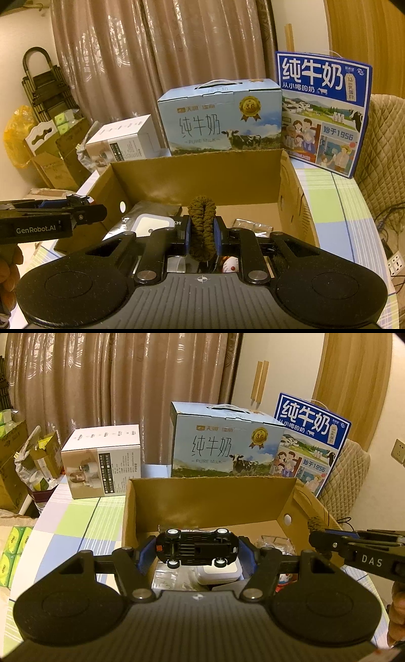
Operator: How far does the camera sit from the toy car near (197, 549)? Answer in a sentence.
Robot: It's 139 millimetres away.
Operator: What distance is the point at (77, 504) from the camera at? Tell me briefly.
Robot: 383 millimetres.
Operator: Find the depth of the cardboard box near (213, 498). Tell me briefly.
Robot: 339 millimetres, roughly.
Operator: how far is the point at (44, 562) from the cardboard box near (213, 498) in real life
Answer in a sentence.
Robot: They're about 350 millimetres apart.
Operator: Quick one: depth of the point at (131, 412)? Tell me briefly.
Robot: Estimated at 1193 millimetres.
